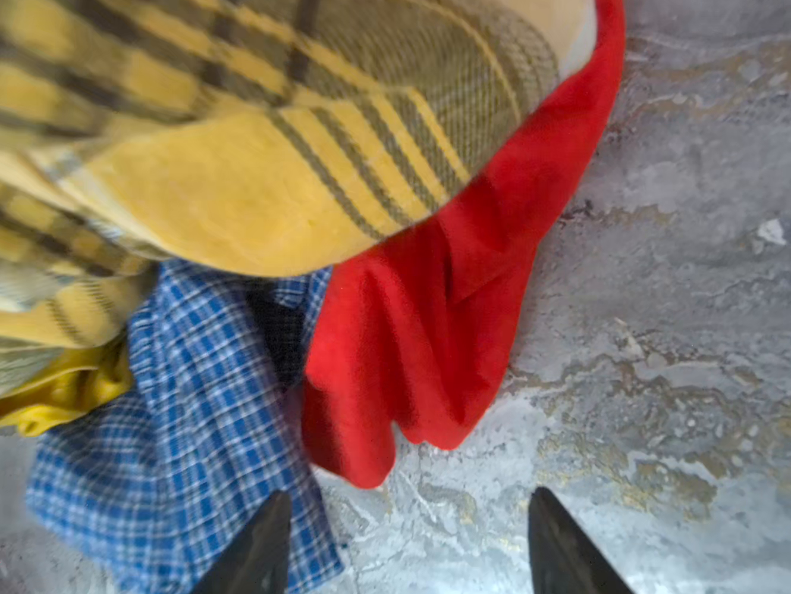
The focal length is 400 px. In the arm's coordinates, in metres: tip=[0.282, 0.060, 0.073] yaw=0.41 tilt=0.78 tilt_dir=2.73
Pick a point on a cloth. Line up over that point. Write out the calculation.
Cloth: at (421, 316)
Where the gripper would land: (500, 441)
Gap right in the picture ~ -0.012 m
Gap up in the picture ~ 0.042 m
Picture right, in the arm's axes = (cos(yaw), sin(yaw)) = (cos(0.41), sin(0.41)) = (0.917, 0.399)
Picture up, in the arm's axes = (-sin(yaw), cos(yaw)) = (-0.399, 0.917)
Move = gap right * picture right + gap up * picture up = -0.012 * (0.917, 0.399) + 0.042 * (-0.399, 0.917) = (-0.028, 0.034) m
Target = tip + move = (0.282, 0.060) + (-0.028, 0.034) = (0.254, 0.094) m
Distance to move = sqrt((-0.028)**2 + 0.034**2) = 0.044 m
Lined up to begin with (within 0.02 m)? 0.044 >= 0.02, so no
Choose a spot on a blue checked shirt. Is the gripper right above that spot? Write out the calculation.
Blue checked shirt: at (186, 440)
Where the gripper would land: (500, 441)
Gap right in the picture ~ -0.079 m
Gap up in the picture ~ 0.005 m
Picture right, in the arm's axes = (cos(yaw), sin(yaw)) = (cos(0.41), sin(0.41)) = (0.917, 0.399)
Picture up, in the arm's axes = (-sin(yaw), cos(yaw)) = (-0.399, 0.917)
Move = gap right * picture right + gap up * picture up = -0.079 * (0.917, 0.399) + 0.005 * (-0.399, 0.917) = (-0.074, -0.027) m
Target = tip + move = (0.282, 0.060) + (-0.074, -0.027) = (0.208, 0.033) m
Distance to move = sqrt((-0.074)**2 + (-0.027)**2) = 0.079 m
Lined up (within 0.02 m)? 0.079 >= 0.02, so no
